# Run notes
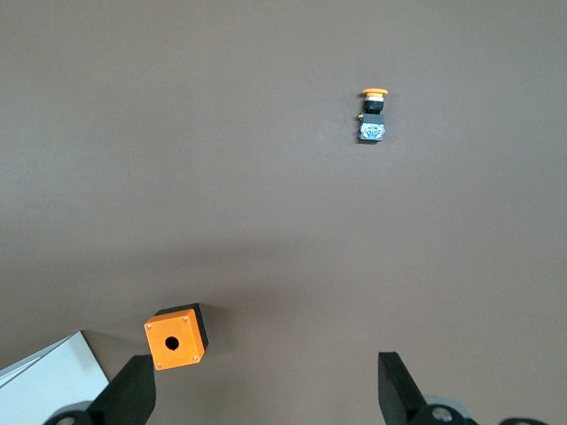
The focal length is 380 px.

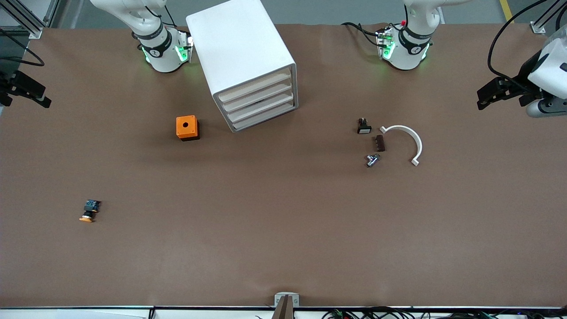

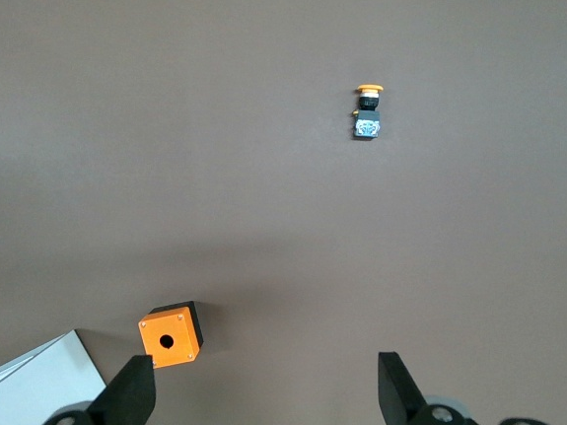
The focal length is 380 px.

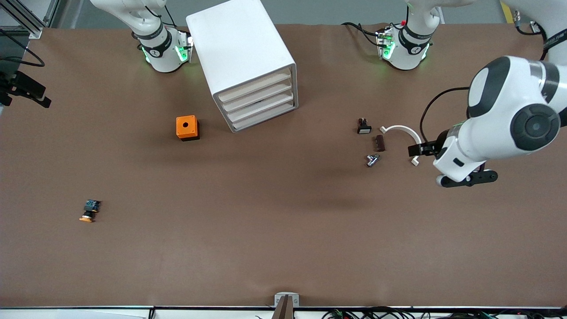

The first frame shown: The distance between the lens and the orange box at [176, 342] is 594 millimeters.
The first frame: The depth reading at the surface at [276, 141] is 614 millimeters.
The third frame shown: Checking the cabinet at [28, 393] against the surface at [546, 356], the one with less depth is the cabinet at [28, 393].
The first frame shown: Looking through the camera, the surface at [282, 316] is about 639 millimeters away.
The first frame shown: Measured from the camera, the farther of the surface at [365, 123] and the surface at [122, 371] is the surface at [365, 123].
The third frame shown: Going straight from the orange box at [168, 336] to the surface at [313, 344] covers 236 millimeters.
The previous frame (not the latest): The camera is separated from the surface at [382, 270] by 625 millimeters.
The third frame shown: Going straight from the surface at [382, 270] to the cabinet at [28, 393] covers 538 millimeters.
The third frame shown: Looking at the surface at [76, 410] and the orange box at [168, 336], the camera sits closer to the surface at [76, 410].
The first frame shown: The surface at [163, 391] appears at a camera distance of 659 millimeters.
